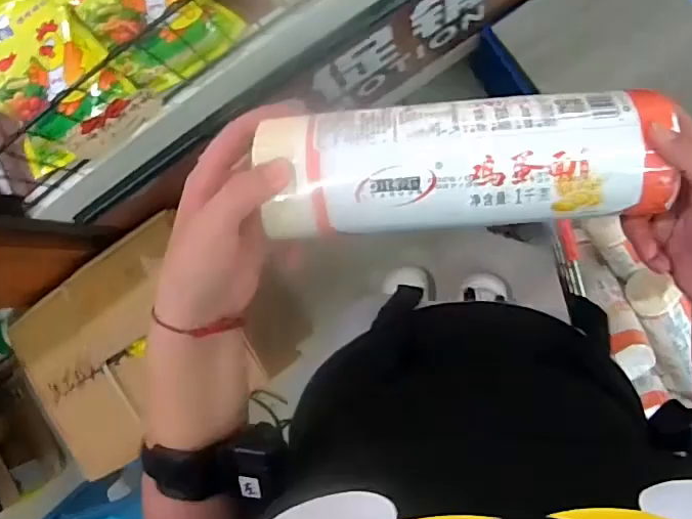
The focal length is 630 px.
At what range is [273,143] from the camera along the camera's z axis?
1.114 ft

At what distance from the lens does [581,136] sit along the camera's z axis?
1.022 ft

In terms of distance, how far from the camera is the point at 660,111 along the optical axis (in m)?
0.311

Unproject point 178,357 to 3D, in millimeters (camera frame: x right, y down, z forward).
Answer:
(-98, 59, 361)

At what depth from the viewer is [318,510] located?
248mm

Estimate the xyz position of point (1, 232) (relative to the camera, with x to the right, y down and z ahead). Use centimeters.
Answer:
(-43.2, -2.6, 70.8)

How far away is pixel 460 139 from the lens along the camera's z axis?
32.0 centimetres

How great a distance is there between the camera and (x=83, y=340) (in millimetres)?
983

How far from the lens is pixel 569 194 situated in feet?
1.066

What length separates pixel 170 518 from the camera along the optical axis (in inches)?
14.58

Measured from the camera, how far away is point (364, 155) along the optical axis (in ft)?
1.077
